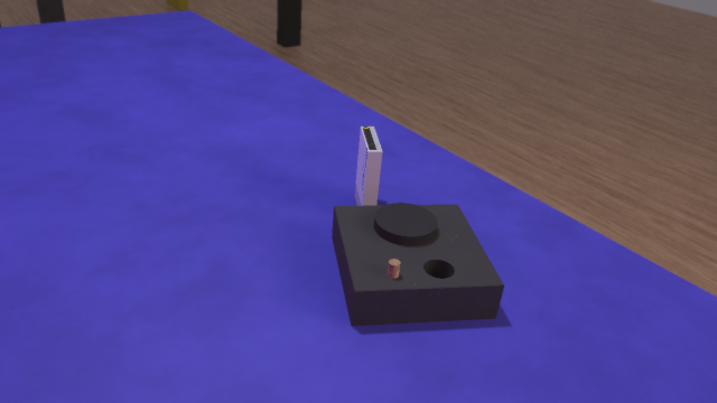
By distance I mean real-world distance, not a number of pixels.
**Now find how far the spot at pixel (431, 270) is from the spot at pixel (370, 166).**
8.7 cm

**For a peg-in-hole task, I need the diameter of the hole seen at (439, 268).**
1.8 cm

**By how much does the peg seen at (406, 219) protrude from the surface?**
0.7 cm

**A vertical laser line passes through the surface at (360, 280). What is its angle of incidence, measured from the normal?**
0°

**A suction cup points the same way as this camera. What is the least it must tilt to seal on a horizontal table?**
60°

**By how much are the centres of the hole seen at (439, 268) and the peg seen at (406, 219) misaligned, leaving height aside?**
4.4 cm

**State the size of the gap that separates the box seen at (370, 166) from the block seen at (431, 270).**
1.4 cm

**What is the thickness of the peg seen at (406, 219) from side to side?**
4.0 cm

